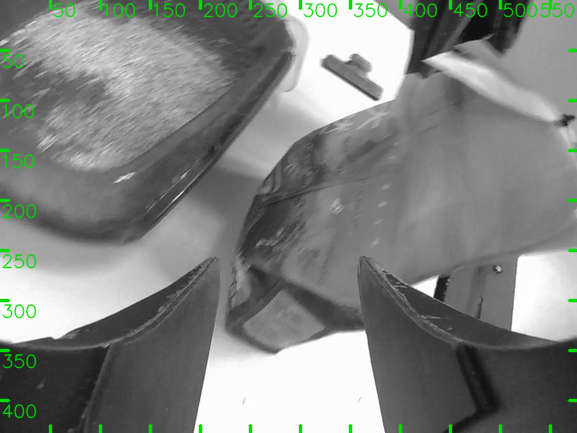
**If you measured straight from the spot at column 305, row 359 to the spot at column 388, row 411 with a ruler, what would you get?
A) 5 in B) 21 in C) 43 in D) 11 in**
D) 11 in

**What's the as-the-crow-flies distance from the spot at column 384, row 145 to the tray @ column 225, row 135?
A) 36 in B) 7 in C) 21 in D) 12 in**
B) 7 in

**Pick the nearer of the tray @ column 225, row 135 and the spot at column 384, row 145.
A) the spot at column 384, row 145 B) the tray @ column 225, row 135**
A) the spot at column 384, row 145

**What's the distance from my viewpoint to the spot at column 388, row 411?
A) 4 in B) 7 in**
A) 4 in

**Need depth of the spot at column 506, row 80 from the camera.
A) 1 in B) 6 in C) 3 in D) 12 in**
B) 6 in

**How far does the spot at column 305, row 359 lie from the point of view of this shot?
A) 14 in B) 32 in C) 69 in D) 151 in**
A) 14 in

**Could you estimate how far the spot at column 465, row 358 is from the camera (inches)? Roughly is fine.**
2 in

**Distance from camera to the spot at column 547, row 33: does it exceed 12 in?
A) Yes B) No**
A) Yes

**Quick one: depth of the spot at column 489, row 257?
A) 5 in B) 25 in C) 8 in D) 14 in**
A) 5 in

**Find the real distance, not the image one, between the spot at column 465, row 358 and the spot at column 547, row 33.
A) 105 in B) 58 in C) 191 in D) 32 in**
D) 32 in

